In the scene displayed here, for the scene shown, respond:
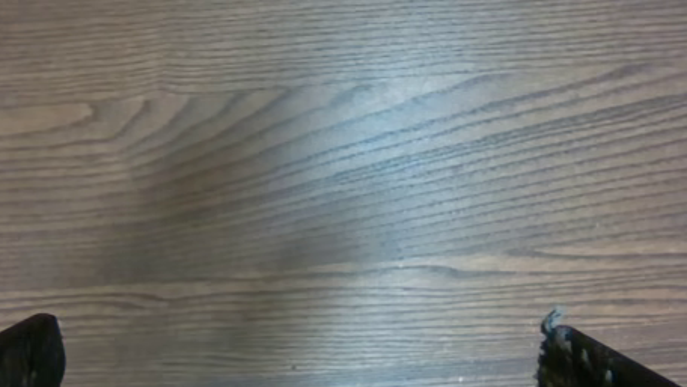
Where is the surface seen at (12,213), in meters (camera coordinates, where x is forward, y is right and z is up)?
(0.314, -0.223, -0.013)

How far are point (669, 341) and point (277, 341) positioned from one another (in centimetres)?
26.7

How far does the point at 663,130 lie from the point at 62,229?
0.411m

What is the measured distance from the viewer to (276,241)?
32.8 centimetres

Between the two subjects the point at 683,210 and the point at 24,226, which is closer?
the point at 24,226

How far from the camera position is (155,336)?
326 millimetres

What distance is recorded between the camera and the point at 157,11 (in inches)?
12.32

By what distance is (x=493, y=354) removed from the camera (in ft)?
1.126

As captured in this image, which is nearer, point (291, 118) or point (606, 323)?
point (291, 118)

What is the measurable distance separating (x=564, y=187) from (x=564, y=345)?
272mm

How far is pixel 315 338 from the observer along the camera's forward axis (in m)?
0.334

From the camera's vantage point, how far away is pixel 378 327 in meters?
0.336

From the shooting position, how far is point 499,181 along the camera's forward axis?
336 millimetres

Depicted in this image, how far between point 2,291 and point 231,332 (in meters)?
0.158

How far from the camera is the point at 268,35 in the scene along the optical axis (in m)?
0.319

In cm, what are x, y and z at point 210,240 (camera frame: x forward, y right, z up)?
(32.4, -9.0, -3.1)

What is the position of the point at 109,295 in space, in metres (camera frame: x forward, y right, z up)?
(0.322, -0.158, -0.069)

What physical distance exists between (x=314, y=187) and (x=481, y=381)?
0.174 m

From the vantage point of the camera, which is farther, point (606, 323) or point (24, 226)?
point (606, 323)

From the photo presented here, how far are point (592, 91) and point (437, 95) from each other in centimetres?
10.5

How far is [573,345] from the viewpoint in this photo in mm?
90
